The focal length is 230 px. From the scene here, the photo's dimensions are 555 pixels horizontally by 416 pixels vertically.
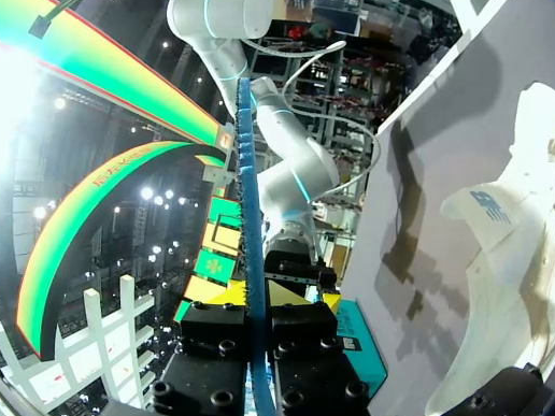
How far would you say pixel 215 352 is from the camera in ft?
0.226

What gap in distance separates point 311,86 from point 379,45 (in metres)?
1.141

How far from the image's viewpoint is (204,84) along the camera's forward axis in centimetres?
531.9

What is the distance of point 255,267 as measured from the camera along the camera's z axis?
3.63 inches

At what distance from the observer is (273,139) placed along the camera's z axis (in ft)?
1.685

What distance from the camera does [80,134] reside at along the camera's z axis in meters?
2.827

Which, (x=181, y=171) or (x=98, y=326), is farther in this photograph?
(x=181, y=171)

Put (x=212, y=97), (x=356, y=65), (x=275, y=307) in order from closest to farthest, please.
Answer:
(x=275, y=307), (x=356, y=65), (x=212, y=97)

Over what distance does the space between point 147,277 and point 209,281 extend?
2092mm

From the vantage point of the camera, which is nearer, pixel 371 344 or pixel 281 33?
pixel 371 344

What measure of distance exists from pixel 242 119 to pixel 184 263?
748.4cm

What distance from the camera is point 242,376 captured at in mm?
58

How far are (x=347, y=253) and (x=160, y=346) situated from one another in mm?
6910

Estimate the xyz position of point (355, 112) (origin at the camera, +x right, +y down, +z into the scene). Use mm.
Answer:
(890, -1069, 2304)

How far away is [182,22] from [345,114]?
2423 millimetres

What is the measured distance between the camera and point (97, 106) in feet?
9.723

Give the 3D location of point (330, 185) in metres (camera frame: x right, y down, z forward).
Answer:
(0.101, -0.042, 0.425)

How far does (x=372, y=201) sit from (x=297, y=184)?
1.556ft

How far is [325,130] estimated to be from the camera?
7.609 feet

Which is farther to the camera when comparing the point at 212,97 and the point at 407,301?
the point at 212,97

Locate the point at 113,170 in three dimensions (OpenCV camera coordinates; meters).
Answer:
(-3.071, -0.678, 3.427)

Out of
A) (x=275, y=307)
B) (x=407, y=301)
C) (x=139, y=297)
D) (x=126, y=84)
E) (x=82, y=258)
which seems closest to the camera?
(x=275, y=307)

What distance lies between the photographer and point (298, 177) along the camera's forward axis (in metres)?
0.422
